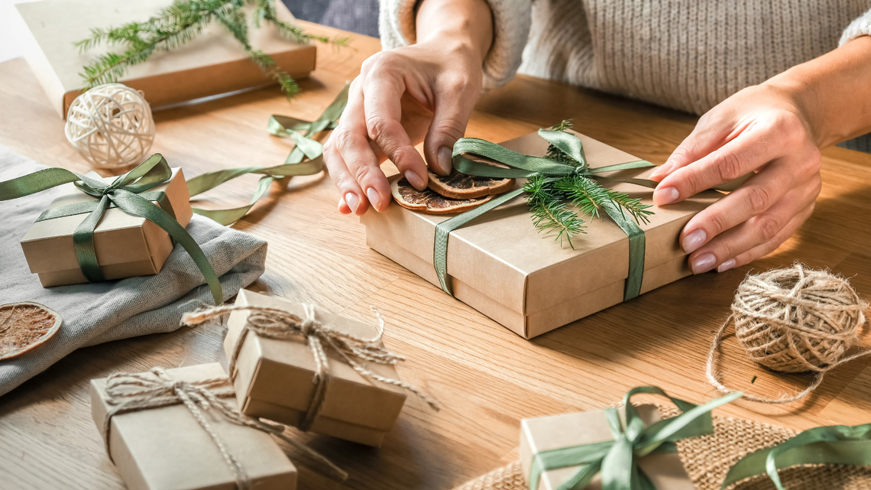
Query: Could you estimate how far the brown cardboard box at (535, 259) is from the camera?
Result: 64.8 centimeters, roughly.
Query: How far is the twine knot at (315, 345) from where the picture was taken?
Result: I'd estimate 54.1 centimeters.
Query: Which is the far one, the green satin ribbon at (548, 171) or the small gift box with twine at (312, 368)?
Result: The more distant is the green satin ribbon.
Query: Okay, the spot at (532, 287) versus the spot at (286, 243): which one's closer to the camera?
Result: The closer one is the spot at (532, 287).
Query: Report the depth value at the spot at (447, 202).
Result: 71.7 centimeters.
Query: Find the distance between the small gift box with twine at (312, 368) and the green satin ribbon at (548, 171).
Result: It's about 27.3 centimeters.
